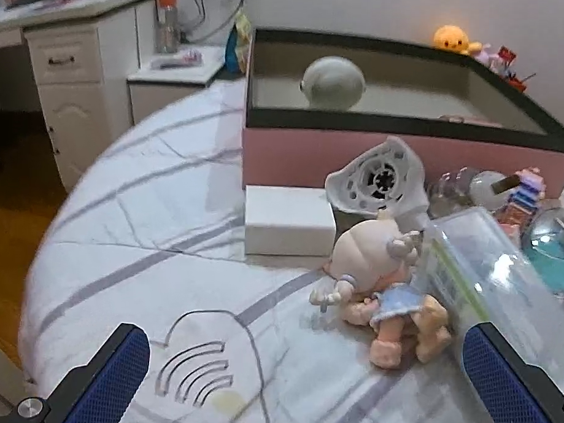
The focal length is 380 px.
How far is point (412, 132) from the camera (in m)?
0.24
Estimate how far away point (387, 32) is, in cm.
133.2
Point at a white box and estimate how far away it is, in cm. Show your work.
Pixel: (286, 221)
Opposite edges: (245, 219), (334, 222)
Size in pixels = √((334 - 245)² + (222 - 219)²) = 89 px
Actual size ≈ 4.8 cm
Distance = focal length · actual size / size in pixels = 380 · 4.8 / 89 = 20.5 cm
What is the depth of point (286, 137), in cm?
23.3
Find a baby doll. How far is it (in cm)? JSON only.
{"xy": [372, 260], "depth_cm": 17.7}
